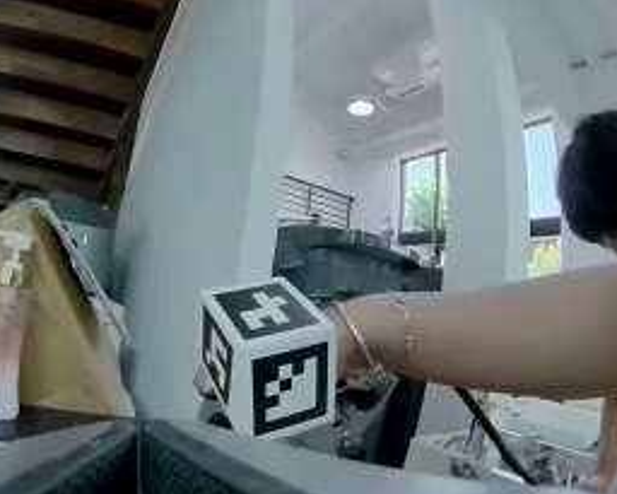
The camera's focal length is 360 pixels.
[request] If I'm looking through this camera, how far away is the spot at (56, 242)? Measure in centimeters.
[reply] 41.8 cm.
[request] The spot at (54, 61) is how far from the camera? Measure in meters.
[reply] 1.480 m.
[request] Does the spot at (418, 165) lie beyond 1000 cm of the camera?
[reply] No.
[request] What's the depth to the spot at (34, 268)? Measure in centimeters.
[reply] 38.9 cm.
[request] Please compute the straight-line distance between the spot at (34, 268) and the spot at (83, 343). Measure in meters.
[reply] 0.137 m.
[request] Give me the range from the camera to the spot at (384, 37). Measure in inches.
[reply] 123.5 in.
